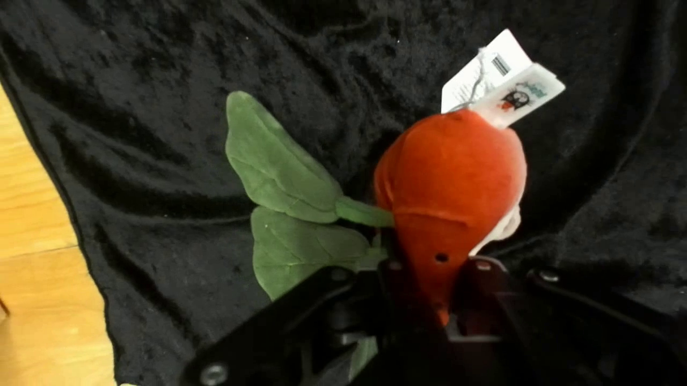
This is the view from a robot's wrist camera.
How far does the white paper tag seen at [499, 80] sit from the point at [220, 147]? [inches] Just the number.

6.1

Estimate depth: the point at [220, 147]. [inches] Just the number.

9.0

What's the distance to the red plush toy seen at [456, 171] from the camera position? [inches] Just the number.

5.8

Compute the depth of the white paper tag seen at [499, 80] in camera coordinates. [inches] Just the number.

7.8

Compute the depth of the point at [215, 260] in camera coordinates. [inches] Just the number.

10.0

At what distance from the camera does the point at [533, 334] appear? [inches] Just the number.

3.5

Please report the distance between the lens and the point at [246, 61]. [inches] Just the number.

8.3

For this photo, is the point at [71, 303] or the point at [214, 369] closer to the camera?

point at [214, 369]

